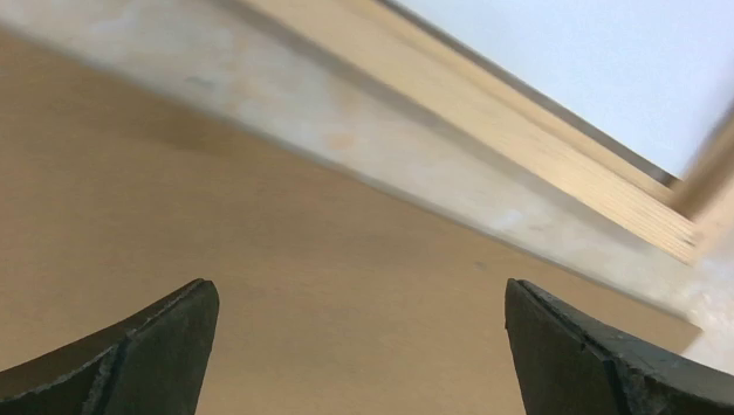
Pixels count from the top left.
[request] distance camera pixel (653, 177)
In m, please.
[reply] 0.205
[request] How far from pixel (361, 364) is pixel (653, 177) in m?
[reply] 0.150
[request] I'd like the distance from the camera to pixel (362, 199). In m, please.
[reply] 0.204
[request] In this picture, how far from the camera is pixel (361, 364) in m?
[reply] 0.237
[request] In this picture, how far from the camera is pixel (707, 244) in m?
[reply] 0.199
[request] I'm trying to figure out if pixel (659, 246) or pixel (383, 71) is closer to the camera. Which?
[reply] pixel (383, 71)
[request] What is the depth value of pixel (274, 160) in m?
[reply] 0.196
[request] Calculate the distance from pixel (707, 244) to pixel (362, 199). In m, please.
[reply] 0.138
